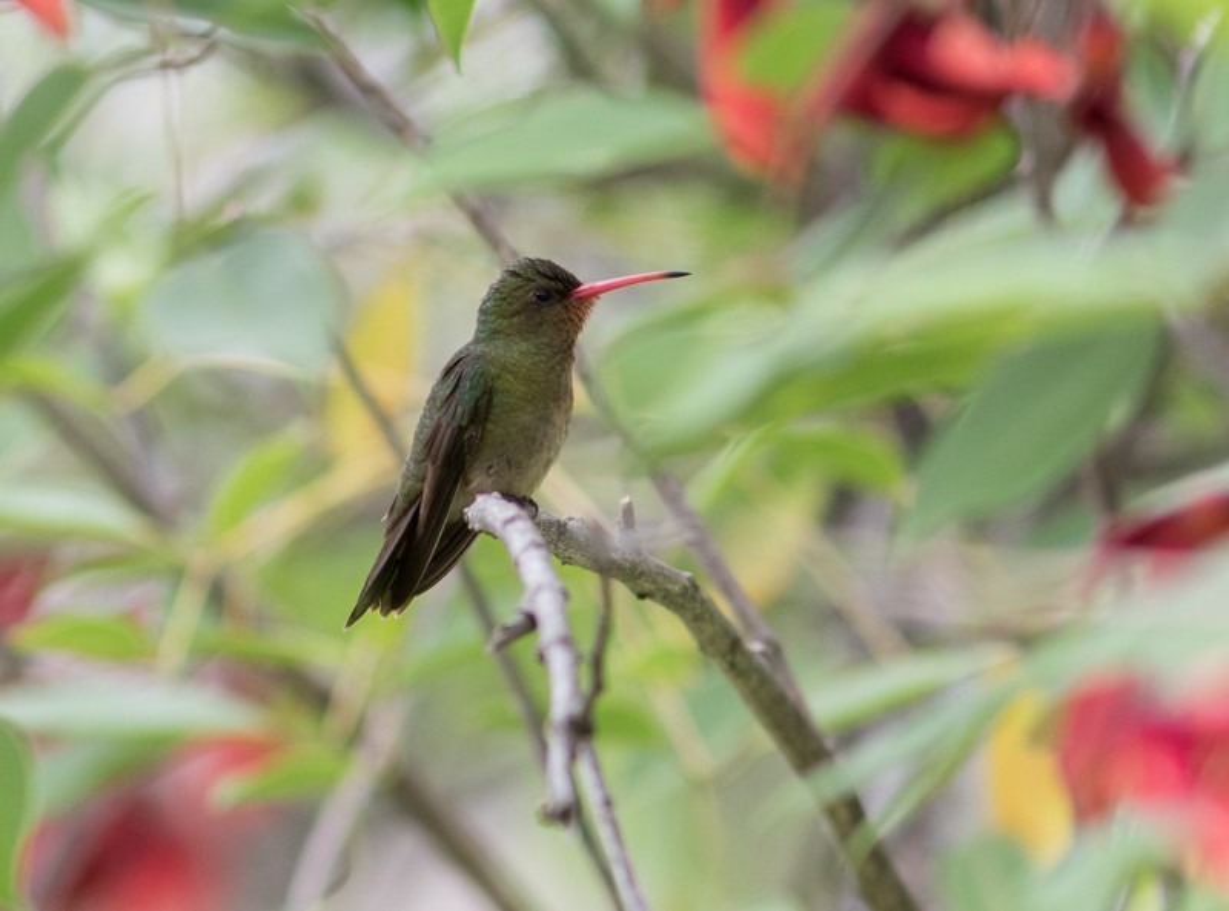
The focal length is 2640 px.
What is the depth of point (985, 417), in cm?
44.3
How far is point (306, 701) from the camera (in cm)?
61.2
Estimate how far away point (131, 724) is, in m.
0.495
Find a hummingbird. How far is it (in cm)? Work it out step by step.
Pixel: (487, 423)
Opposite edges: (349, 626), (573, 275)
Size in pixels = sqrt((573 - 349)**2 + (626 - 275)**2) = 416 px
Real size ~ 7.3 cm
Depth = focal length * real size / size in pixels = 2640 * 7.3 / 416 = 46.3 cm
